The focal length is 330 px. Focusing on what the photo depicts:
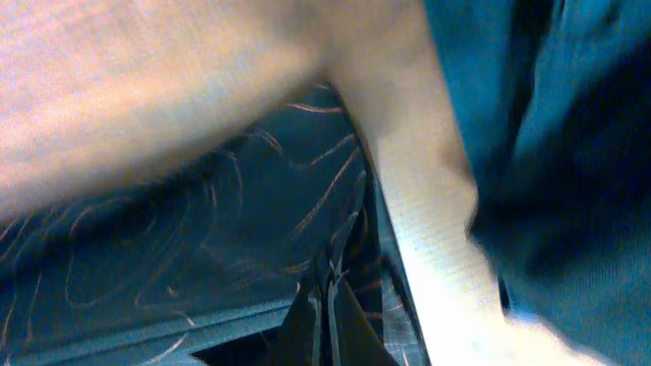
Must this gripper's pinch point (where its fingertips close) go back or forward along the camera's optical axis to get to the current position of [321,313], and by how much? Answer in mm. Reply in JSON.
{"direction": "back", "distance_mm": 23}

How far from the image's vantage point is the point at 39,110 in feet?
0.606

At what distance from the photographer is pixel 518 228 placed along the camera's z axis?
0.487 ft

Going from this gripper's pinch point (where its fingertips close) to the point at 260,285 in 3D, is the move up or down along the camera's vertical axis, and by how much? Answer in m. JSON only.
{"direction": "down", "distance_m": 0.032}

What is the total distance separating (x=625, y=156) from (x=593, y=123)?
0.062 ft

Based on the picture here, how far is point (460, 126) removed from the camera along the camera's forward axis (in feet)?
0.605

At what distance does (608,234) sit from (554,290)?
3.0 cm

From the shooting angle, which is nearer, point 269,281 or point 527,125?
point 527,125

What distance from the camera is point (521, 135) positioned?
0.503ft

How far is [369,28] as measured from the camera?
174mm

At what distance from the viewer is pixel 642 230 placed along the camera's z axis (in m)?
0.114

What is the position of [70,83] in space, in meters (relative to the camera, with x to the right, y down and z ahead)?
(-0.140, -0.054, 0.181)

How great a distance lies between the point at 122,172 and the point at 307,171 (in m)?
0.110

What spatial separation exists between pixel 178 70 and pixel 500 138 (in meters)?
0.180

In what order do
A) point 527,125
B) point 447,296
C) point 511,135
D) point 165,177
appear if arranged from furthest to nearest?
point 447,296 → point 165,177 → point 511,135 → point 527,125

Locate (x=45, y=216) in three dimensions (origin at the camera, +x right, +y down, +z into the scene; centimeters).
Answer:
(-17.1, 2.1, 20.2)

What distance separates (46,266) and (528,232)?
0.277 metres

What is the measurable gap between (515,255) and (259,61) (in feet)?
0.517

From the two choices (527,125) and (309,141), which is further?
(309,141)

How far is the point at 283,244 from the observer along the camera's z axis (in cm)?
20.7

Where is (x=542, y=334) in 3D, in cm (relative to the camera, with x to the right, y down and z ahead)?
(15.4, 10.8, 22.9)

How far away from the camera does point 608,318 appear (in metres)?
0.132

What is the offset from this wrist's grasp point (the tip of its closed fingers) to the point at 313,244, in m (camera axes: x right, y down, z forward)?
(-0.005, 0.004, 0.111)

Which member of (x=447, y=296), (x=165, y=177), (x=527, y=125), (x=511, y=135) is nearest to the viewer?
(x=527, y=125)

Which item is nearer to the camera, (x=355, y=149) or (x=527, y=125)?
(x=527, y=125)

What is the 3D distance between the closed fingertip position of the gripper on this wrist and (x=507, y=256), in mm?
98

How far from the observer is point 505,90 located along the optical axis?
0.554ft
